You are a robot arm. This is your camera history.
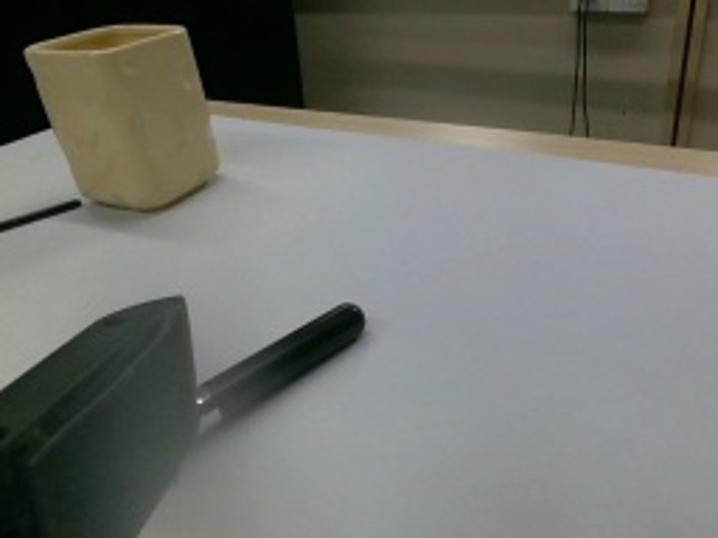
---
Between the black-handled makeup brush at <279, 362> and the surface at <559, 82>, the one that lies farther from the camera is the surface at <559, 82>.
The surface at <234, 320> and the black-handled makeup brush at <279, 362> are 6.2 centimeters apart.
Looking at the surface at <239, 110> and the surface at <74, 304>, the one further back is the surface at <239, 110>.
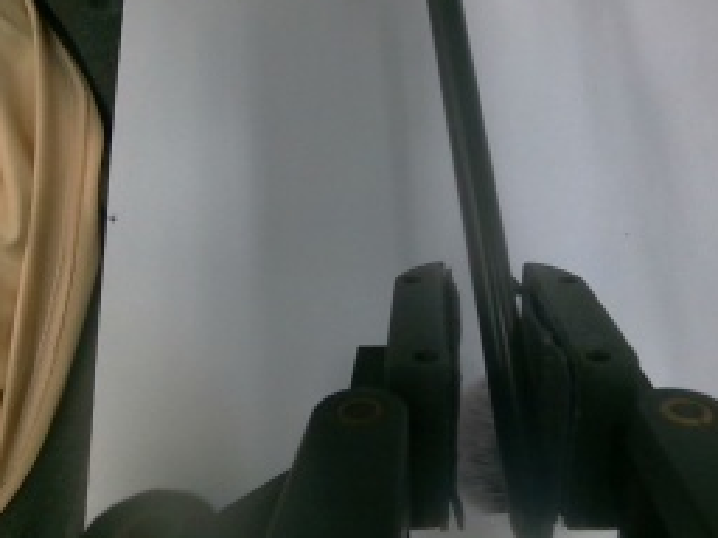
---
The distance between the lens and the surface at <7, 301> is 23.7 centimeters.
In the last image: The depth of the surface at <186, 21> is 19.8 centimeters.
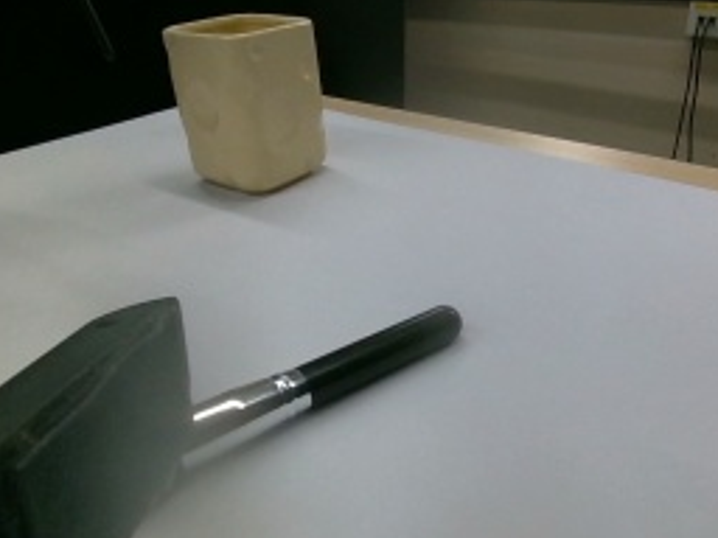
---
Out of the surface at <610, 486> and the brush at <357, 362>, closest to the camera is the surface at <610, 486>.
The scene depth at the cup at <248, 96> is 40.6 centimeters.
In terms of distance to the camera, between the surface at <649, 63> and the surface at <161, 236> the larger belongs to the surface at <649, 63>.
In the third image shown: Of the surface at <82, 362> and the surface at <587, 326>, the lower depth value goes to the surface at <82, 362>.
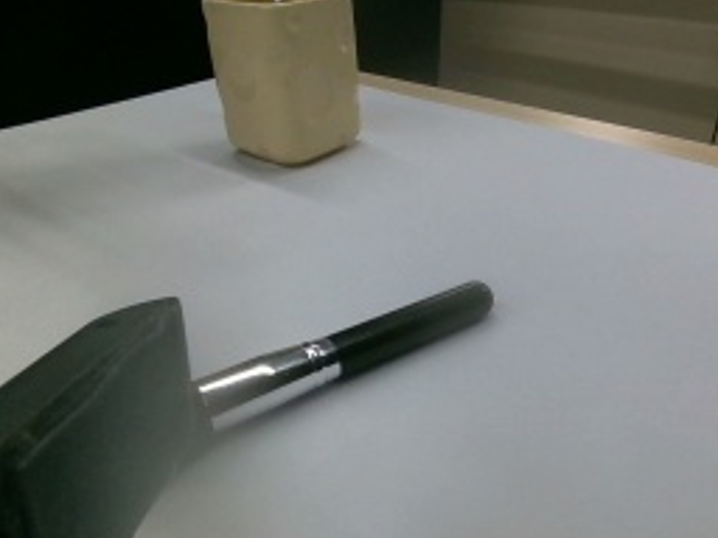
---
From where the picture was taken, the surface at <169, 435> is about 8.7 centimeters away.
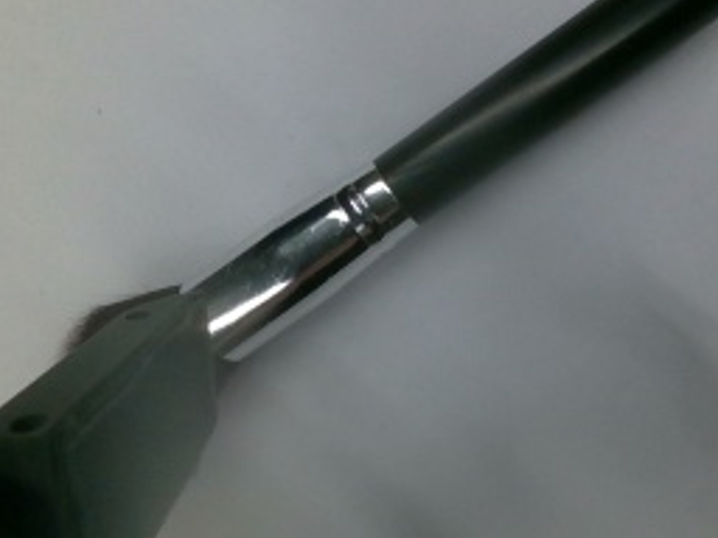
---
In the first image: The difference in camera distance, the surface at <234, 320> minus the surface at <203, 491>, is 8.9 centimeters.
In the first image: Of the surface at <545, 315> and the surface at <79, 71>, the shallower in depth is the surface at <545, 315>.
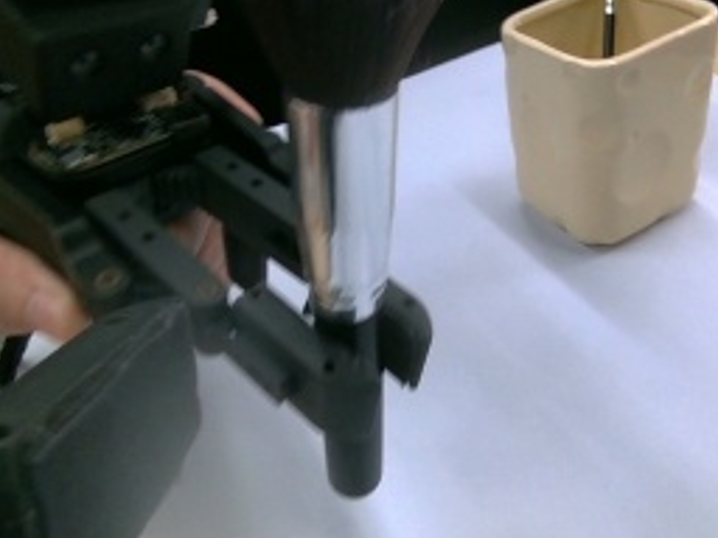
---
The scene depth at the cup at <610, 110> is 26.0 centimeters.
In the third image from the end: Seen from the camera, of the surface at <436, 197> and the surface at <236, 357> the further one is the surface at <436, 197>.
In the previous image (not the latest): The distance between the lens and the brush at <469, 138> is 12.0 centimeters.
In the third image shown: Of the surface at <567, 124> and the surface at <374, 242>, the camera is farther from the surface at <567, 124>.
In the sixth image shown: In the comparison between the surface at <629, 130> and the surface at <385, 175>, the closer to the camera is the surface at <385, 175>.
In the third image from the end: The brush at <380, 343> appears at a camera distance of 24.2 centimeters.
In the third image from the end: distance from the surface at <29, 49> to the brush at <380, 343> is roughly 79.5 centimeters
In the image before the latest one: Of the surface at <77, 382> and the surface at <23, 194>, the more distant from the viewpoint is the surface at <23, 194>.
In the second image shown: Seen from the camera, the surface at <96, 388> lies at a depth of 19.0 centimeters.
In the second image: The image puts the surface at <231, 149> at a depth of 18.9 centimeters.
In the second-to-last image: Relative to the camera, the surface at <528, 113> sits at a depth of 11.7 centimeters.
